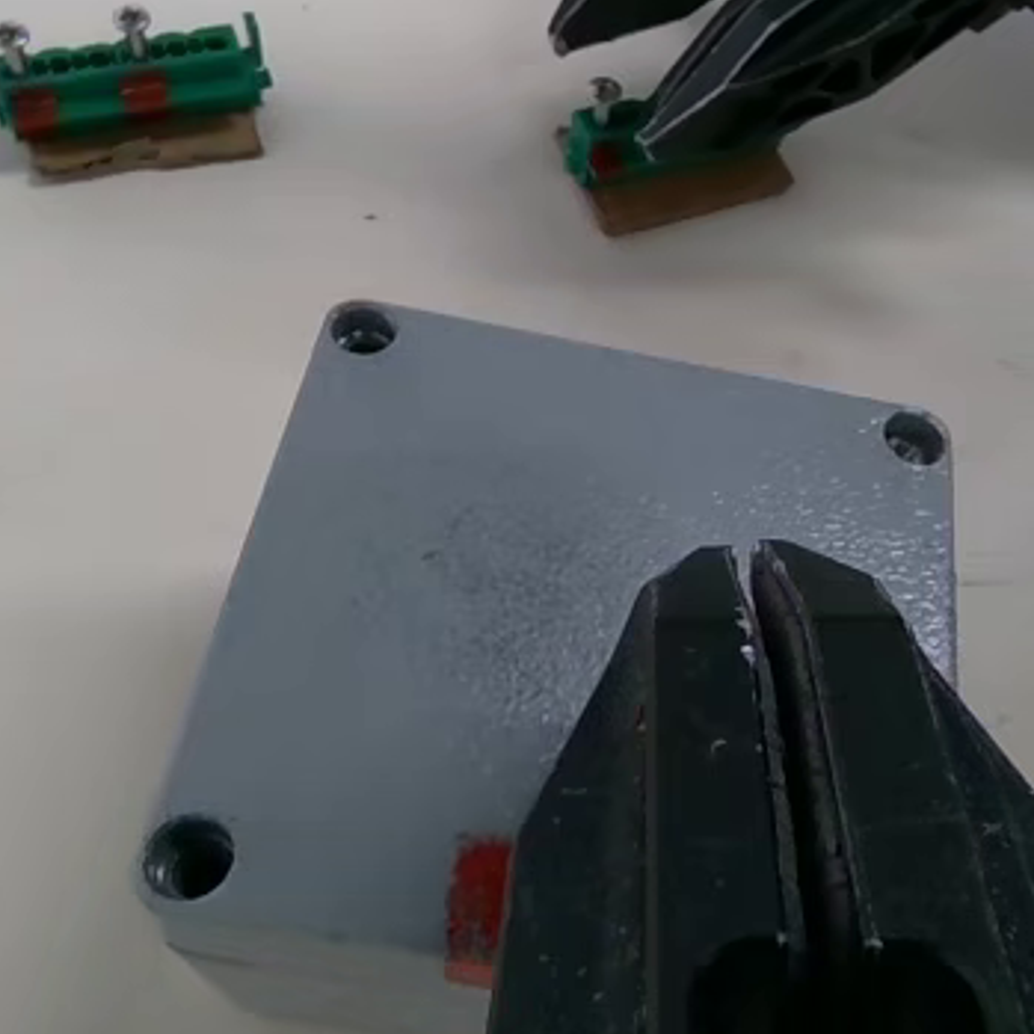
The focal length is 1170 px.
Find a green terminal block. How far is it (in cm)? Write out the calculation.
Position in the image: (96, 90)
Endpoints: (121, 10), (135, 122)
Size in the image = √((135 − 121)² + (122 − 10)²) = 113 px
True size ≈ 1.9 cm
Depth = focal length × true size ÷ size in the image = 1170 × 1.9 ÷ 113 = 19.7 cm
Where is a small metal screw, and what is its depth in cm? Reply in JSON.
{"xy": [131, 19], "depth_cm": 20.5}
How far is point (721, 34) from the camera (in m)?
0.20
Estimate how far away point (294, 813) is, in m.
0.11
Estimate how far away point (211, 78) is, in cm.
21.5
